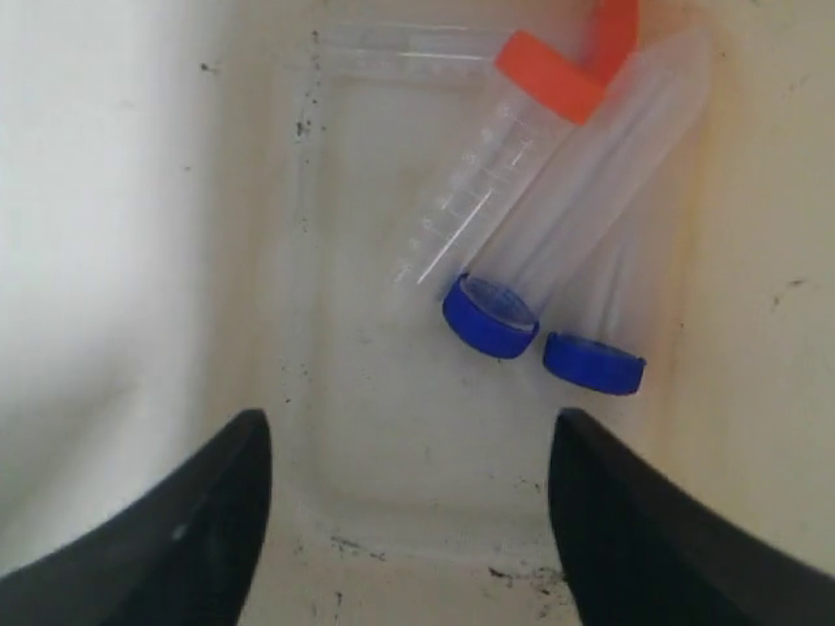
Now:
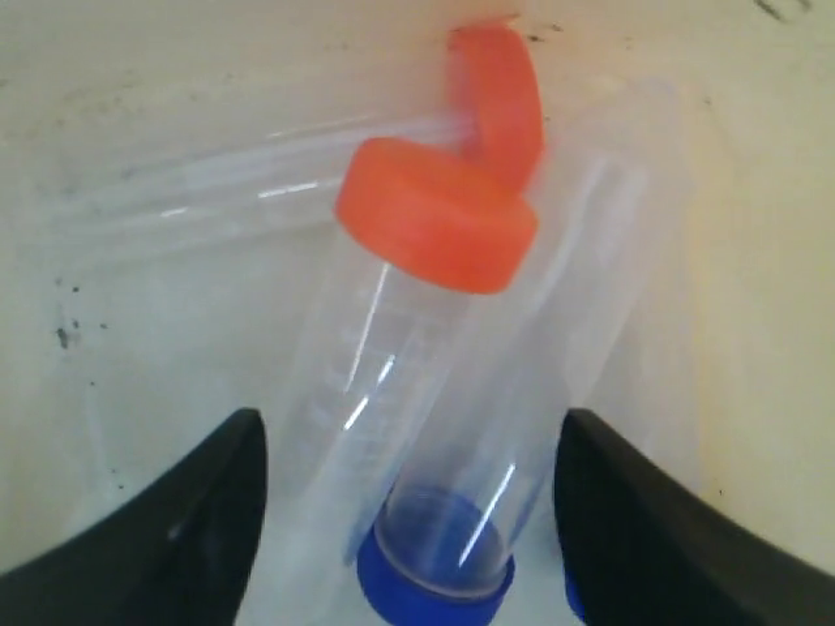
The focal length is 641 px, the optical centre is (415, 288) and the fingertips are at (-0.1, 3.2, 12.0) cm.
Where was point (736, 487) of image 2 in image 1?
[690, 324]
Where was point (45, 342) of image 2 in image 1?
[291, 127]
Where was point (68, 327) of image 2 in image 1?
[304, 123]
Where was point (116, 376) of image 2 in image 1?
[322, 162]
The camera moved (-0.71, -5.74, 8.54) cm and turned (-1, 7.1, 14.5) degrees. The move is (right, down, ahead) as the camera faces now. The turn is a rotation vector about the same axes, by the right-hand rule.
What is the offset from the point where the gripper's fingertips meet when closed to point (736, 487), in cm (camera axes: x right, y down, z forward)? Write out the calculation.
In image 1: (690, 324)
Lens distortion: small
Without the rotation = (690, 324) rotated by (1, -7.1, -14.5) degrees = (600, 254)
Disparity in y = 254 - 487 = -233 px
Pixels from centre = 254 - 288 = -34 px
Depth = (focal length · move down - pixels from centre · move ahead) / disparity = (641 · (-5.74) - (-34) · 8.54) / (-233) = (-3679.34 - (-290.36)) / (-233) = -3388.98 / (-233) = 14.5 cm
Right of the camera = (x - centre x) · depth / focal length = (736 - 415) · 14.5 / 641 = 7.3 cm
Down from the camera = (y - centre y) · depth / focal length = (487 - 288) · 14.5 / 641 = 4.5 cm
From the fingertips = (right, down, depth) - fingertips = (7.3, 4.5, 14.5) - (-0.1, 3.2, 12.0) = (7.4, 1.3, 2.5) cm
Between the fingers? no
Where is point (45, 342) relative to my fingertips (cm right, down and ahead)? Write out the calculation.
In image 1: (291, 127)
Lens distortion: small
Without the rotation = (291, 127) rotated by (1, -7.1, -14.5) degrees = (166, 157)
Disparity in y = 157 - 342 = -185 px
Pixels from centre = 157 - 288 = -131 px
Depth = (focal length · move down - pixels from centre · move ahead) / disparity = (641 · (-5.74) - (-131) · 8.54) / (-185) = (-3679.34 - (-1118.74)) / (-185) = -2560.6 / (-185) = 13.8 cm
Right of the camera = (x - centre x) · depth / focal length = (45 - 415) · 13.8 / 641 = -8.0 cm
Down from the camera = (y - centre y) · depth / focal length = (342 - 288) · 13.8 / 641 = 1.2 cm
From the fingertips = (right, down, depth) - fingertips = (-8.0, 1.2, 13.8) - (-0.1, 3.2, 12.0) = (-7.9, -2.0, 1.8) cm
Between the fingers? no
